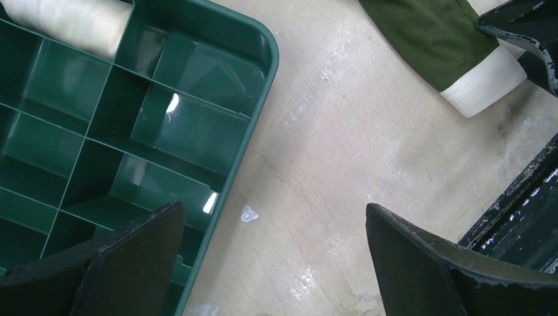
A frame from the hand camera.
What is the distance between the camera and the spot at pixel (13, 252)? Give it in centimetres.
26cm, roughly.
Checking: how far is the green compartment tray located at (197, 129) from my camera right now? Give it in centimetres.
Somewhere near 30cm.
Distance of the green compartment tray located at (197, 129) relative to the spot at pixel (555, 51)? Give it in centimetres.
About 28cm, straight-line.
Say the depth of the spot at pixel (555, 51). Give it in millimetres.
Roughly 191mm from the viewpoint.
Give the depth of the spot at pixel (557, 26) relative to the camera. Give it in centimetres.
Approximately 20cm.
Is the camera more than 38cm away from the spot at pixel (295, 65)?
no
